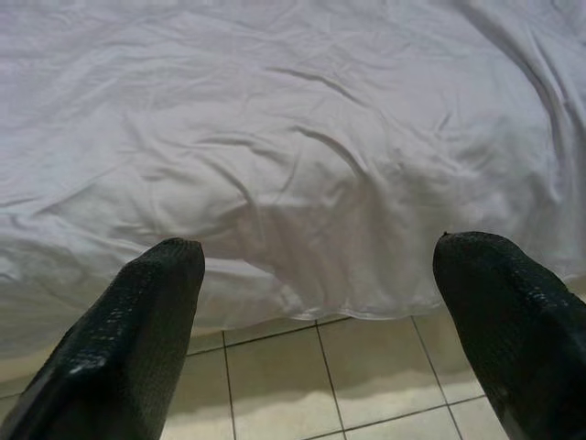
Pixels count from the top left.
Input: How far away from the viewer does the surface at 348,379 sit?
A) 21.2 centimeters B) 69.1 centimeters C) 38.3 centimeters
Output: B
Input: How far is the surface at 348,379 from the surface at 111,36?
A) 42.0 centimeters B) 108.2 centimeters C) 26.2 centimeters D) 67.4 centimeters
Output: D
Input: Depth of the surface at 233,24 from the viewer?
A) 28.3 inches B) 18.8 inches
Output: B
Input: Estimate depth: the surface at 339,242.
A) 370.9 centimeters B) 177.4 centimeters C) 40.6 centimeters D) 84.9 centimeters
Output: C
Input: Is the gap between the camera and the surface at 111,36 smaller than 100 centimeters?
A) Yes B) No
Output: A
